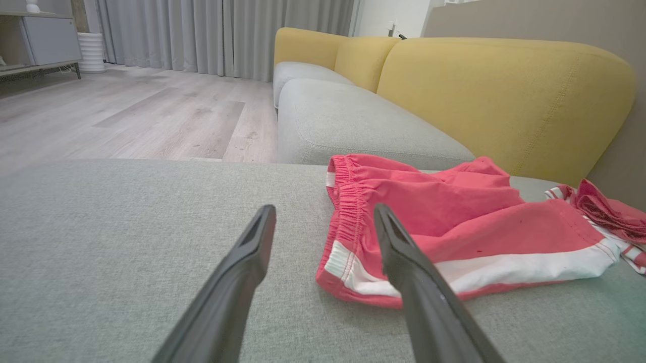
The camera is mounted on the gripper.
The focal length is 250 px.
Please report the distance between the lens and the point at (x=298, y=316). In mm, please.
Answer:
I'd estimate 165 millimeters.
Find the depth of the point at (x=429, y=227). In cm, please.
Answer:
Its depth is about 22.2 centimeters.
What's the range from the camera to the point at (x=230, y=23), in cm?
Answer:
295.7 centimeters.
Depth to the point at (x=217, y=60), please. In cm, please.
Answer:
I'd say 312.4 centimeters.
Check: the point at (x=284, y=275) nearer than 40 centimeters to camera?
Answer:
yes
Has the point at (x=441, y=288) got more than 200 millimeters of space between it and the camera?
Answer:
no
